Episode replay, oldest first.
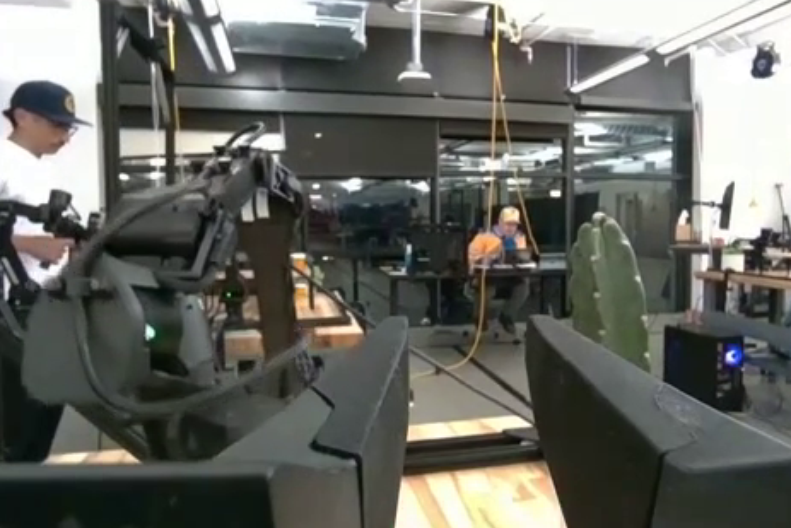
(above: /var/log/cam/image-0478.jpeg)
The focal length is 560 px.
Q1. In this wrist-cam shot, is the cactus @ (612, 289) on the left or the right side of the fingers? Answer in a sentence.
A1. The lateral correction needed for the cactus @ (612, 289) is to the right.

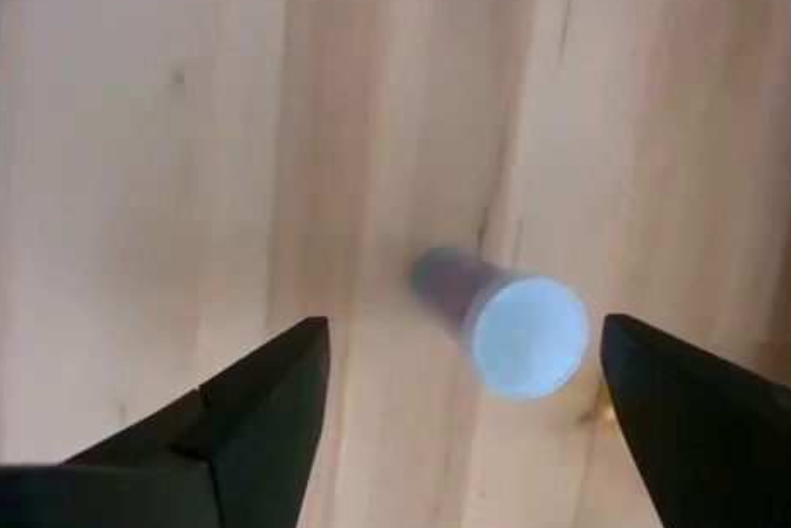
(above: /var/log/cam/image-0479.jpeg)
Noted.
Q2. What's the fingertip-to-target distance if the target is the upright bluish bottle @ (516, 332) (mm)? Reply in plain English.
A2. Distance from the fingertips to the upright bluish bottle @ (516, 332): 9 millimetres.

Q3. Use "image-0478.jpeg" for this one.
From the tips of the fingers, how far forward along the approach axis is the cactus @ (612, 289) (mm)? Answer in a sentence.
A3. The cactus @ (612, 289) lies ahead of the gripper tips, along the gripper axis, by 336 millimetres.

